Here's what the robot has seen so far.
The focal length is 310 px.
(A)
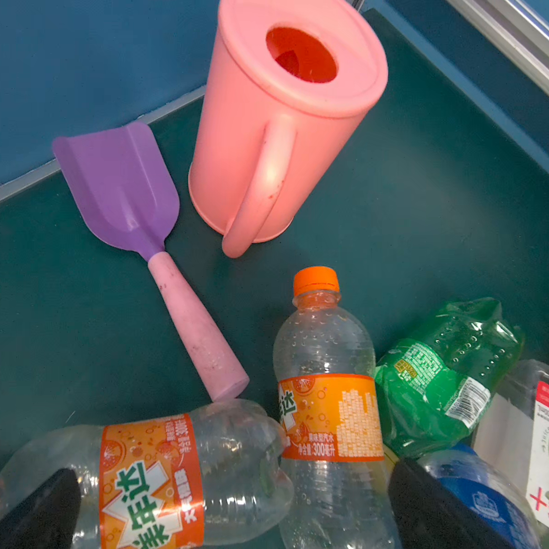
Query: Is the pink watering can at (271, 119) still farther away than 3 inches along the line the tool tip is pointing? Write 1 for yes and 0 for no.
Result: 1
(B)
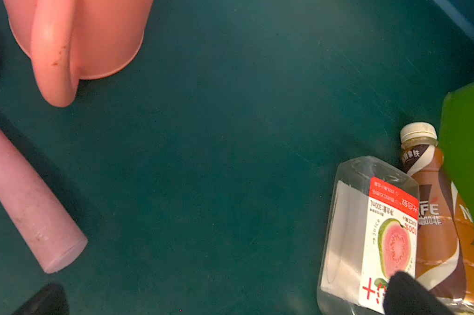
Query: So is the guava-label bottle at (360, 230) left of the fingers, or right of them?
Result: Right.
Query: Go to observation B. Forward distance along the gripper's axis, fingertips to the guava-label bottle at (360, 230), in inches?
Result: 4.6 inches.
